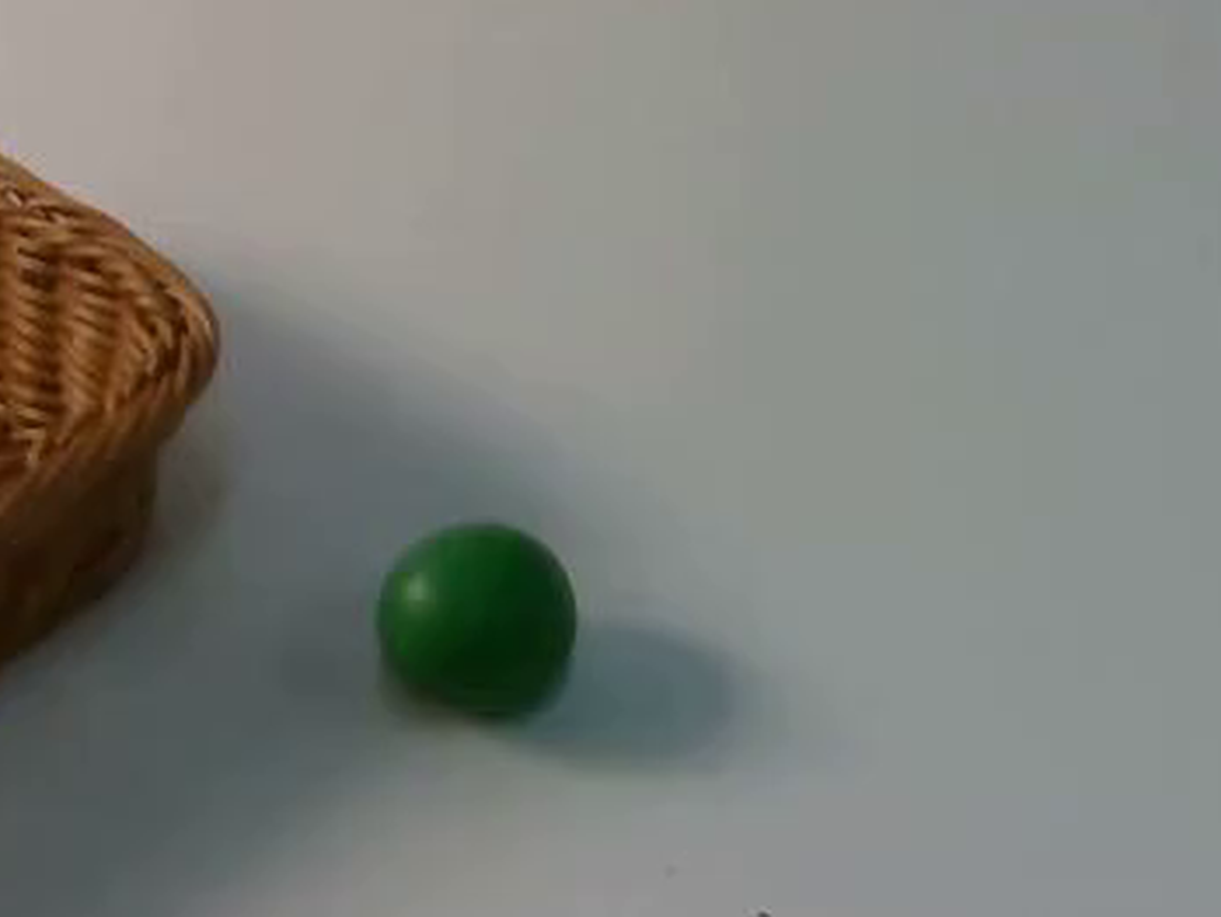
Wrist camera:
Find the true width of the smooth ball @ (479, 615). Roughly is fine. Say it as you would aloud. Five centimetres
